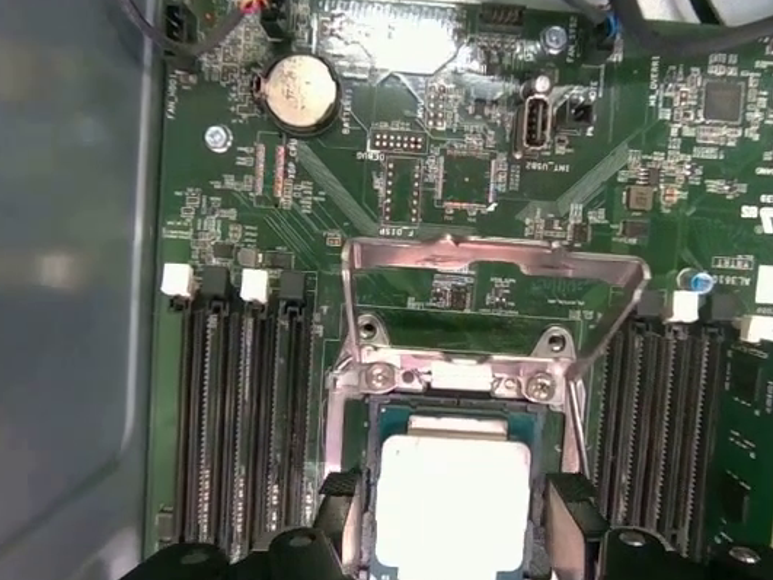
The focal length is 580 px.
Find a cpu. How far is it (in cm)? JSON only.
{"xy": [450, 497], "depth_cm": 16.3}
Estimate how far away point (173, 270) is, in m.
0.150
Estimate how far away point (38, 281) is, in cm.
11.9
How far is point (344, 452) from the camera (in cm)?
17.1
